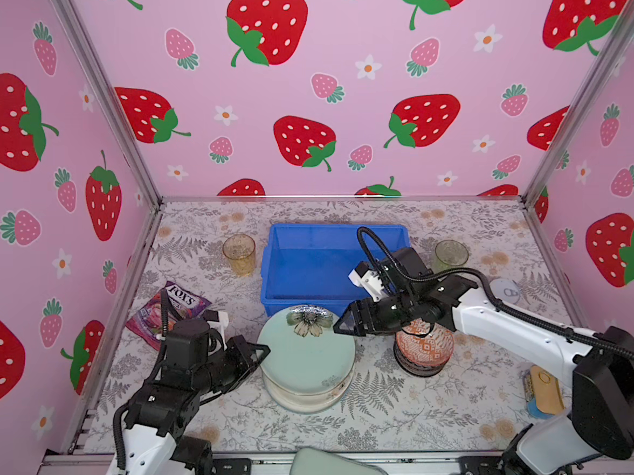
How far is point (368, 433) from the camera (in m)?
0.815
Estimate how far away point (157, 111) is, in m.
1.020
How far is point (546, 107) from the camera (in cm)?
105.7
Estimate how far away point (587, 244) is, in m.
1.012
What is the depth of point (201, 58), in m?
0.935
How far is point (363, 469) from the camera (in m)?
0.741
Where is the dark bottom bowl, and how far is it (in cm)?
(414, 369), 81.5 cm
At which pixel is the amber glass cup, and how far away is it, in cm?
(240, 256), 97.7 cm
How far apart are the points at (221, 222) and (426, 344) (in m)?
0.686
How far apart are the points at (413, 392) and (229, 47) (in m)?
0.893
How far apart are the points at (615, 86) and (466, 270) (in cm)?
67.3
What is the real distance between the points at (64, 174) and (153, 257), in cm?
32.8
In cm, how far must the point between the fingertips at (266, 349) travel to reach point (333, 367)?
13.9
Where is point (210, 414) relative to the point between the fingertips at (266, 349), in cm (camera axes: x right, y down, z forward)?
-12.7, 15.4, 5.1
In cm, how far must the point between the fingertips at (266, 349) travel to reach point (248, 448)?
20.7
